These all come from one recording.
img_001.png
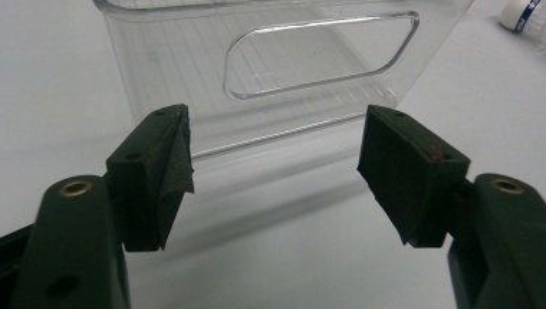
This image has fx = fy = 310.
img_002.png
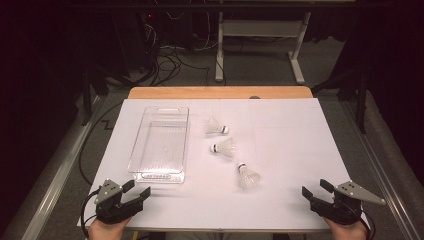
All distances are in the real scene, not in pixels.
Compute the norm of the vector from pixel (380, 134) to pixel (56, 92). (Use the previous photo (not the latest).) 15.9 cm.
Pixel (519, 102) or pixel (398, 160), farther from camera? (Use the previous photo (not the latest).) Pixel (519, 102).
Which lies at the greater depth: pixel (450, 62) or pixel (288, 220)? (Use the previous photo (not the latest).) Pixel (450, 62).
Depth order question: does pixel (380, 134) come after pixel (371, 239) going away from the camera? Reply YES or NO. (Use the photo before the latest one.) NO.
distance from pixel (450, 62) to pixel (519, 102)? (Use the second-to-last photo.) 5.5 cm.
